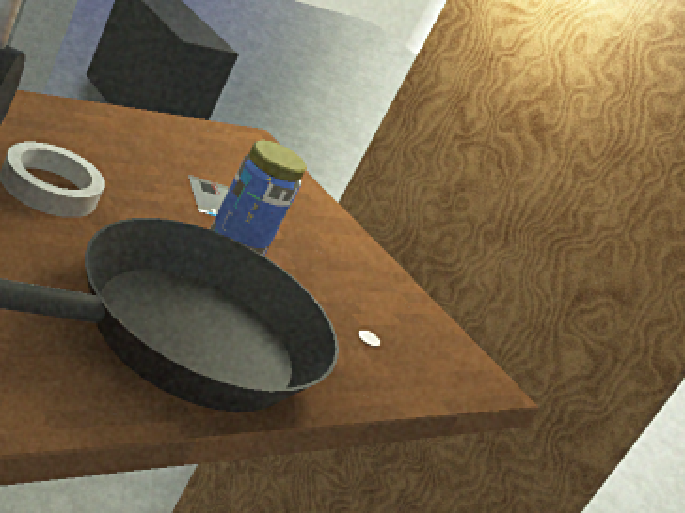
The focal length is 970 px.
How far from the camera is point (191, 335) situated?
857mm

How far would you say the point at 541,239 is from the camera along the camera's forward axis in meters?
1.340

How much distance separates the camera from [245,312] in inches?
36.77

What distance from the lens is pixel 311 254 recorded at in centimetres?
112.0

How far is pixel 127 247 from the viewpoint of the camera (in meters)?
0.890

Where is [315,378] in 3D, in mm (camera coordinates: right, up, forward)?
(-24, -102, 830)

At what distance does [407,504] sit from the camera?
1.490 metres

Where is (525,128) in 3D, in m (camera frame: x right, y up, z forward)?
(0.250, 0.177, 1.362)

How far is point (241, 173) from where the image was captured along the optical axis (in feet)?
3.260

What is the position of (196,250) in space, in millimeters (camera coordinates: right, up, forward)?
(-143, 5, 944)

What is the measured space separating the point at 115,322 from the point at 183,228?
0.655 ft

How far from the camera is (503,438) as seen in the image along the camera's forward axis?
137.4 cm

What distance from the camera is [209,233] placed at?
0.948 m
